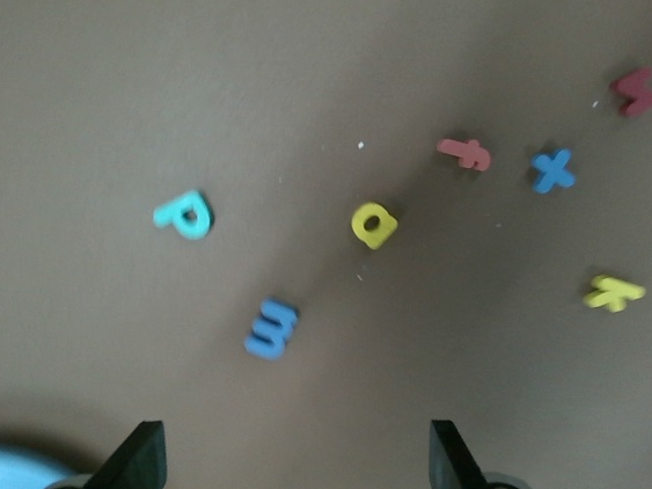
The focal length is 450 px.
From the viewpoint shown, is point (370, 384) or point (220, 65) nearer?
point (220, 65)

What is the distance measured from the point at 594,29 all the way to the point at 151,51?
0.870 ft

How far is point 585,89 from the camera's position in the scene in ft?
0.926

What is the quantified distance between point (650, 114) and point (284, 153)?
23.5cm

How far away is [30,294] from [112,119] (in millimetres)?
124

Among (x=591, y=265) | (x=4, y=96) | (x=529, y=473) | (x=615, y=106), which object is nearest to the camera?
(x=4, y=96)

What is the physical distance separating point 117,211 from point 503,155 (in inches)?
9.63

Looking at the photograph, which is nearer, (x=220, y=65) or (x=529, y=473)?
(x=220, y=65)

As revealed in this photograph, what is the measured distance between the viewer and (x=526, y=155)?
28.8cm

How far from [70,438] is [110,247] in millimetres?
141

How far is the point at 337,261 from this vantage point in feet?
0.963

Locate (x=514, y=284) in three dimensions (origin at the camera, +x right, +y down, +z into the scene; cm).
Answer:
(12.9, 2.7, 30.5)

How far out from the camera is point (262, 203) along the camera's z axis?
0.283m

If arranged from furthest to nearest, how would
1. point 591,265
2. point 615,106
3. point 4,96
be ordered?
point 591,265, point 615,106, point 4,96

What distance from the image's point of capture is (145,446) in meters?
0.131

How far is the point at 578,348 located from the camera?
0.318m

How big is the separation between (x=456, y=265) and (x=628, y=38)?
17.3cm

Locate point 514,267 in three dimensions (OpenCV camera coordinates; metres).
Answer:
(0.128, 0.015, 0.303)

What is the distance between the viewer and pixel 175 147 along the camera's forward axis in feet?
0.894

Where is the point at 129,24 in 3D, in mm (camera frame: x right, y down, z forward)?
(-112, -124, 257)

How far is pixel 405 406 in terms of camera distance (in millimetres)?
318

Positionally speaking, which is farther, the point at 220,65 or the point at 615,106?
the point at 615,106

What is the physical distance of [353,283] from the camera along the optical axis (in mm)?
297
